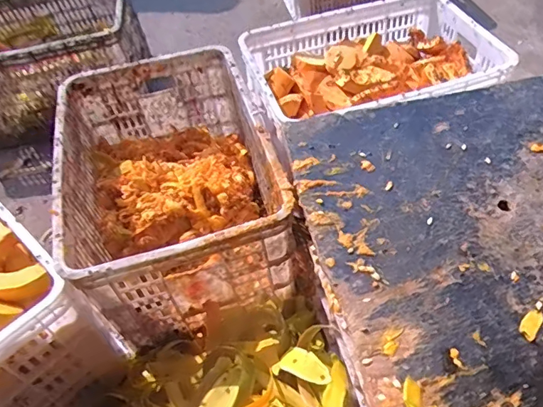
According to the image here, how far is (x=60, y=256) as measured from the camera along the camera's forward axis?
0.734 metres

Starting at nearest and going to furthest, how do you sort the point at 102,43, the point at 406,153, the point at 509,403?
1. the point at 509,403
2. the point at 406,153
3. the point at 102,43

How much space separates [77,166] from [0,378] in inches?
16.65

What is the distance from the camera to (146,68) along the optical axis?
1118 millimetres

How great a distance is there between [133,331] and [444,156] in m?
0.630

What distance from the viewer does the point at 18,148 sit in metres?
1.480

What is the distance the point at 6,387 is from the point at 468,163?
0.785m

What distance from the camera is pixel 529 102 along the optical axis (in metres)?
0.822

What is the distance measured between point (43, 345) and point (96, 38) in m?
0.923

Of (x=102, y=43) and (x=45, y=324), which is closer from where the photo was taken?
(x=45, y=324)

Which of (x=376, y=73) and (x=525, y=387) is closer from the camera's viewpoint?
(x=525, y=387)

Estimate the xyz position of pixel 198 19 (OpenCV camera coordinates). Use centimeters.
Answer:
(-29.9, -75.6, 192.9)

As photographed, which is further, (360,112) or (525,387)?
(360,112)

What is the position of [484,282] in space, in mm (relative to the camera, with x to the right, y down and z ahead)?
(284, 105, 595)

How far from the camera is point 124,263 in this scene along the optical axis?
2.308 feet

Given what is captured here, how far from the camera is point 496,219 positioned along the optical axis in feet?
2.167

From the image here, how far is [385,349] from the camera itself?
55.3 centimetres

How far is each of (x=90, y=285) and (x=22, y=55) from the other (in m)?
0.848

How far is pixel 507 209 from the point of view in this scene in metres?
0.674

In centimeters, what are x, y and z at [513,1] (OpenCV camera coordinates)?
(94.1, -78.5, 173.5)

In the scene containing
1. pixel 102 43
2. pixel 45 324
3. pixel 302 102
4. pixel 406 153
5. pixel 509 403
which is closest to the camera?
pixel 509 403

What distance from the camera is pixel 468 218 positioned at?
668mm

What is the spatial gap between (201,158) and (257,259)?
1.291 feet
